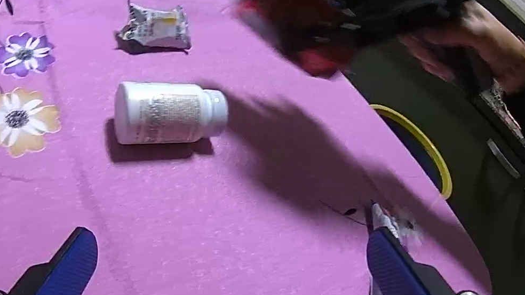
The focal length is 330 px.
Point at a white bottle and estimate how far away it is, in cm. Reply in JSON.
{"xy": [170, 113], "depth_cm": 23.6}
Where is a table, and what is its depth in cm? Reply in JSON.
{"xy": [234, 271], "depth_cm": 20.9}
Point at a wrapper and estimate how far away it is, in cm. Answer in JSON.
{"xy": [155, 32], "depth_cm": 33.4}
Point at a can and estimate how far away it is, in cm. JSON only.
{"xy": [290, 25], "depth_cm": 26.3}
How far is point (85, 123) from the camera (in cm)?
24.5
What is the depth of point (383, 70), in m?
0.87
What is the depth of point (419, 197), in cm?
36.2
